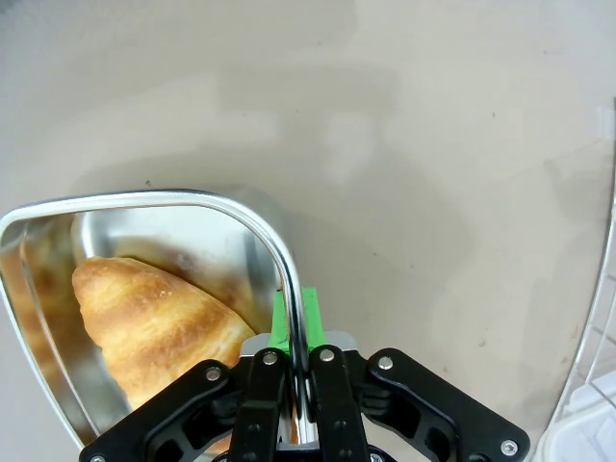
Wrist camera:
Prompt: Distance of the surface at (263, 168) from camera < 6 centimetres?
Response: nope

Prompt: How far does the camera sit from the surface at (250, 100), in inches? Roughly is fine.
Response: Close to 6 inches.

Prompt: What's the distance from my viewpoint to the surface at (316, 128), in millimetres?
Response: It's 149 millimetres away.

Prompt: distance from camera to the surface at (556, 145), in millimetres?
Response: 149 millimetres.

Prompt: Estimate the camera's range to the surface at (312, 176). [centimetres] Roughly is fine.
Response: About 15 centimetres.

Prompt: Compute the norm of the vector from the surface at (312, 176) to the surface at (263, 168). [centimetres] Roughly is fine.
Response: My estimate is 2 centimetres.

